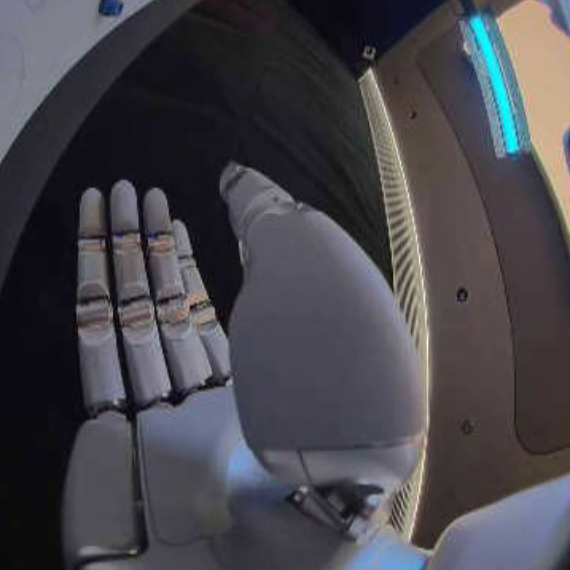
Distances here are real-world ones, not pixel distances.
Let me check the distance from the spot at (x=438, y=201) to the spot at (x=322, y=91).

Roughly 1.18 m.

Give me the depth of the spot at (x=223, y=23).

Approximately 0.85 m.

Camera distance of the spot at (x=378, y=234)?

Roughly 1.63 m from the viewpoint.

Who's closer to the camera, the spot at (x=196, y=34) or the spot at (x=322, y=91)?

The spot at (x=196, y=34) sits closer.

Measure the straight-line distance from the spot at (x=365, y=89) to the spot at (x=378, y=234).

Approximately 1.81 m.

Can you tell me which is farther away, the spot at (x=419, y=128) or the spot at (x=365, y=89)?

The spot at (x=365, y=89) sits farther back.

How far is the spot at (x=438, y=201) from where the picture was taken?

1.48 m from the camera.

